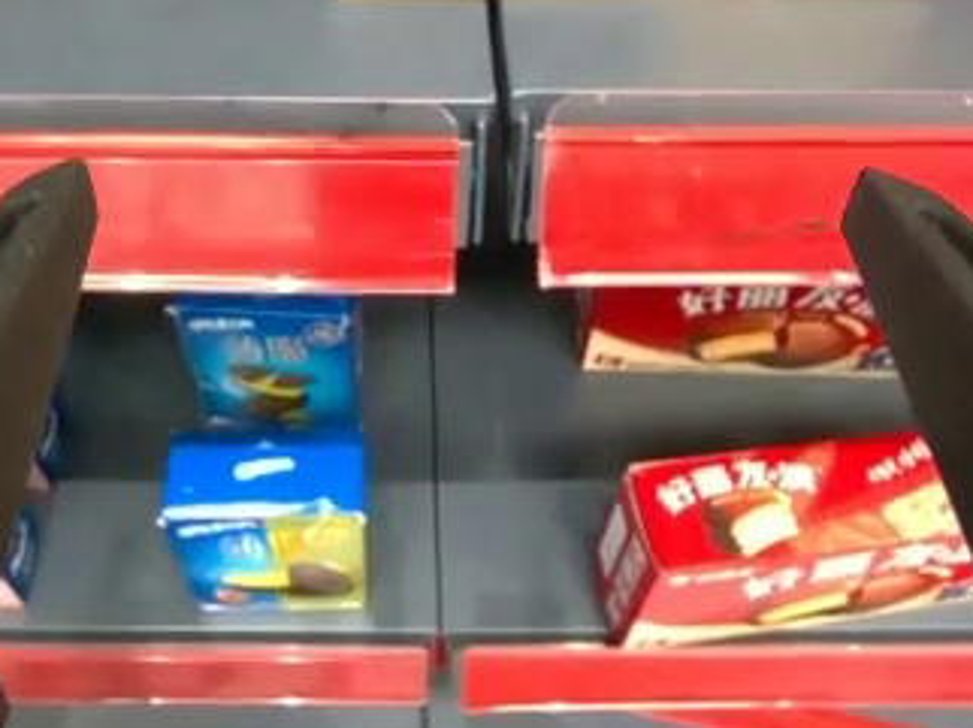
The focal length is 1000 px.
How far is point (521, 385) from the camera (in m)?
0.632
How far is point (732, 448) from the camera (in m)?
0.605
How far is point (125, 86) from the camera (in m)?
0.242
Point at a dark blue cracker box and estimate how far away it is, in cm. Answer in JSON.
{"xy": [261, 518], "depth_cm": 45.8}
